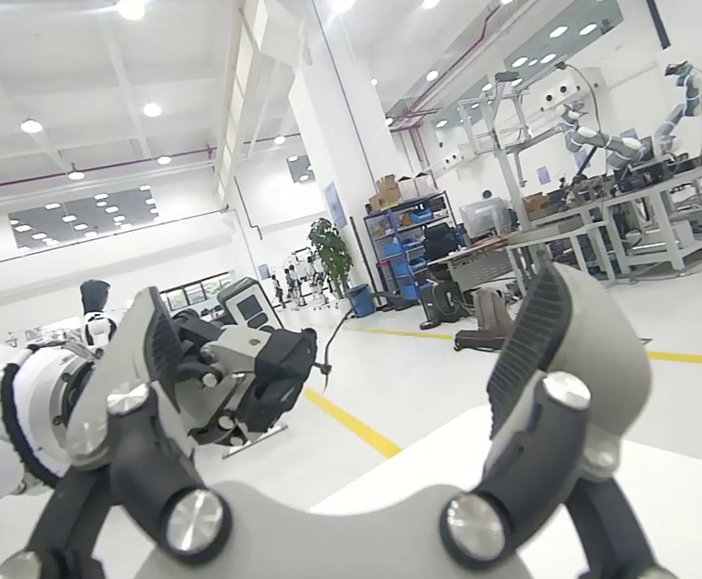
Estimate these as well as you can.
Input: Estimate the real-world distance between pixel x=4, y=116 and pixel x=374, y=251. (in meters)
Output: approximately 5.556 m
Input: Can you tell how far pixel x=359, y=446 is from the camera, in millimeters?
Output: approximately 2199 mm
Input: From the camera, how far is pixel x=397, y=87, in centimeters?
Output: approximately 658.3 cm
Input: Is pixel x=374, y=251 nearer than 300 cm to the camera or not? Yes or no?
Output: no
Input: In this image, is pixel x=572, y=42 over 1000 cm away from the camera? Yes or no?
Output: no
